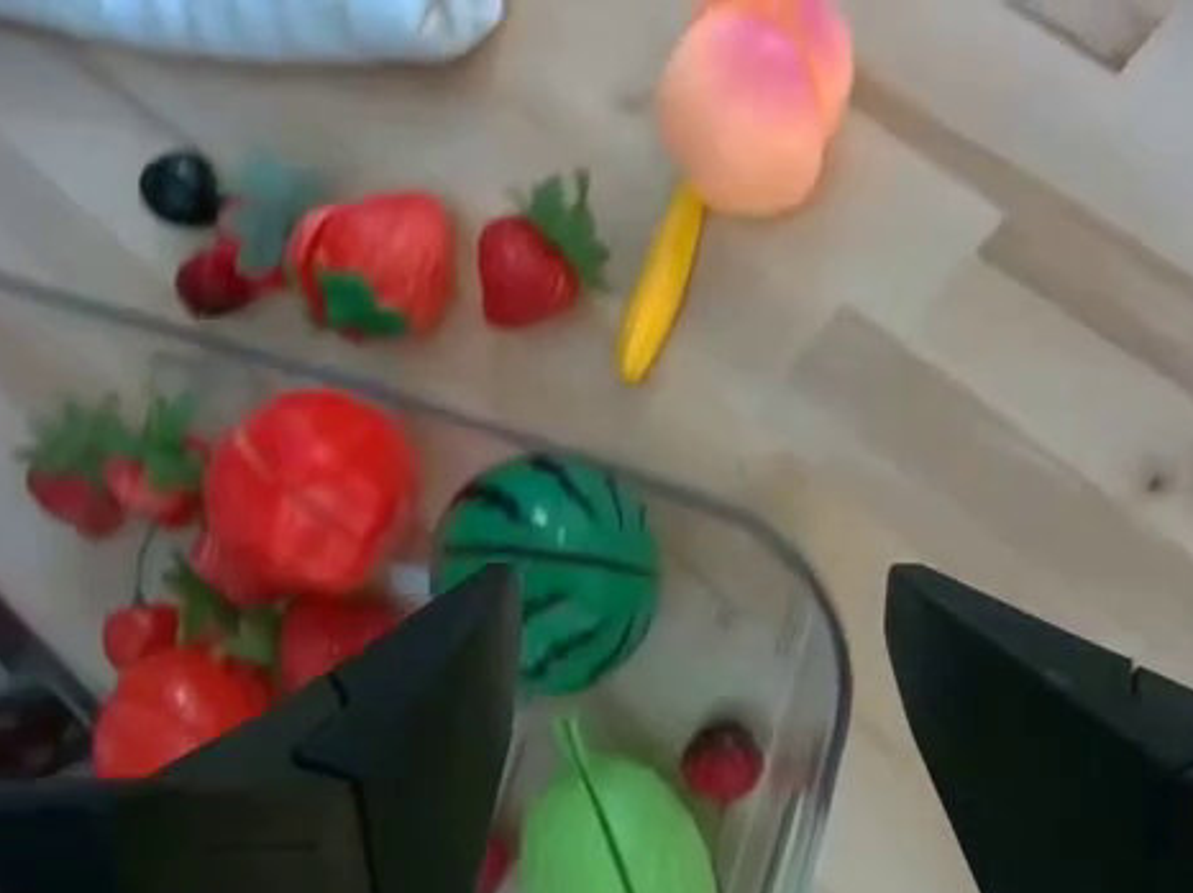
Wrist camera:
the dark berry aperture needed = 25mm
the dark berry depth from viewpoint = 273mm
distance from camera to the small striped watermelon = 196mm
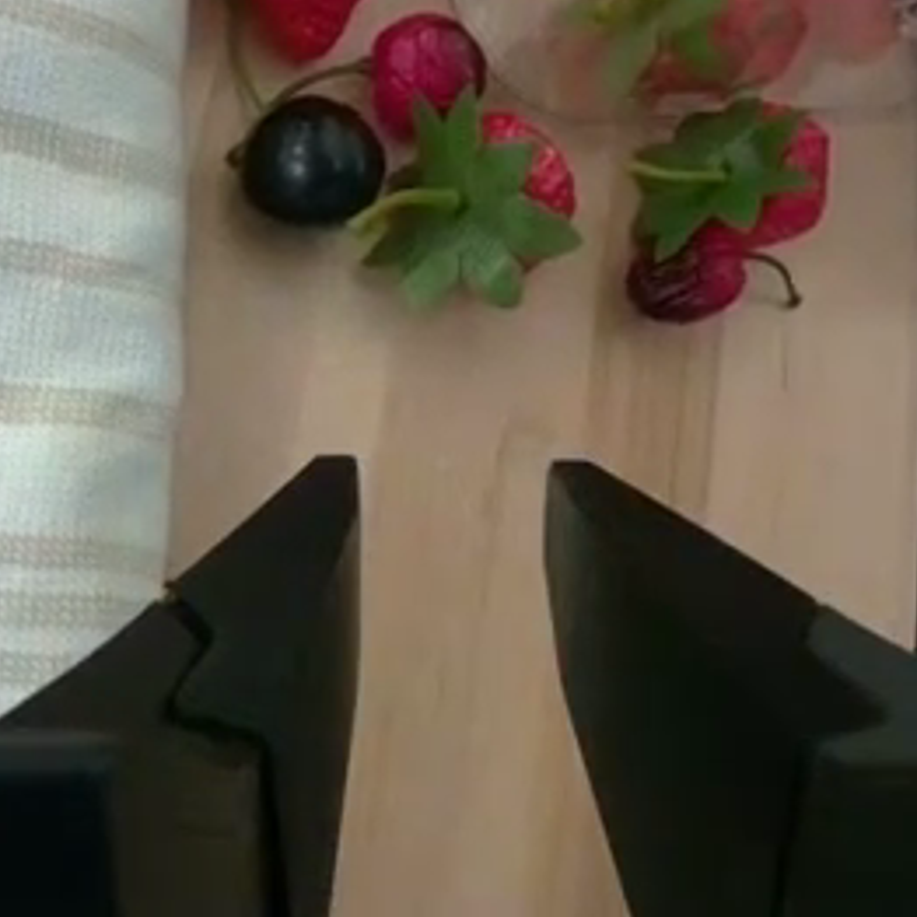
the dark berry depth from viewpoint = 197mm
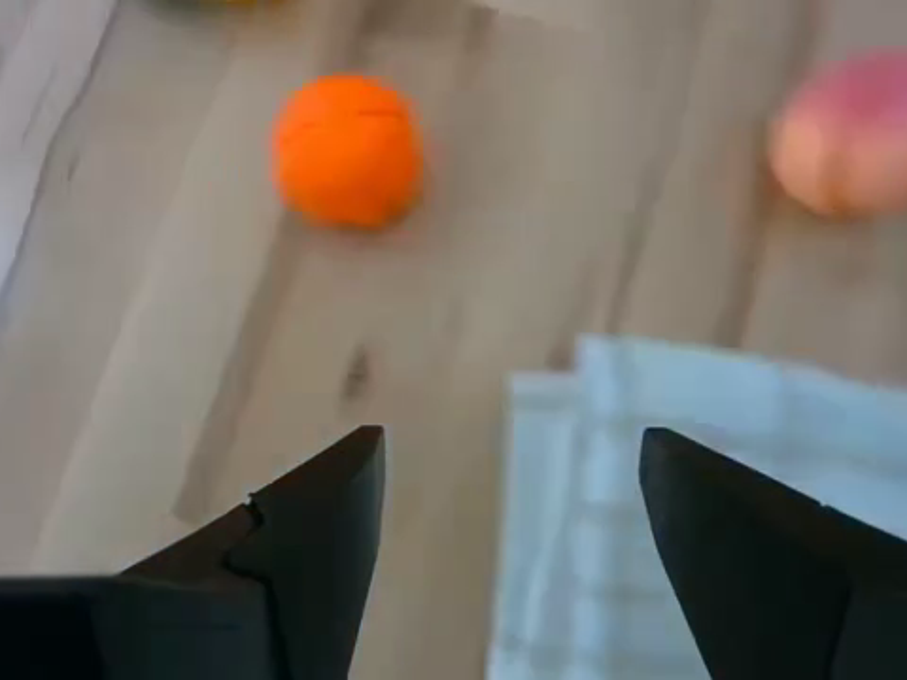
the orange fruit depth from viewpoint = 197mm
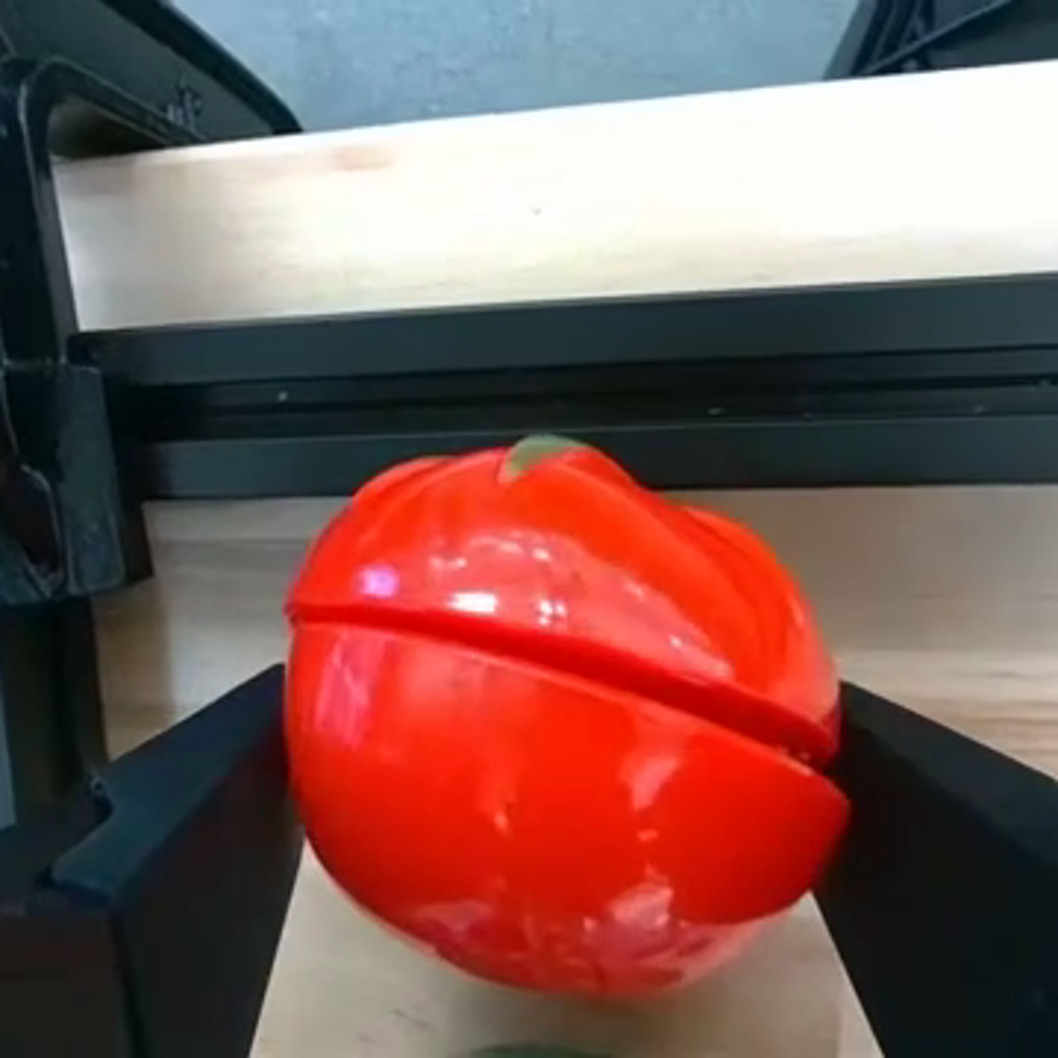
the red tomato depth from viewpoint = 75mm
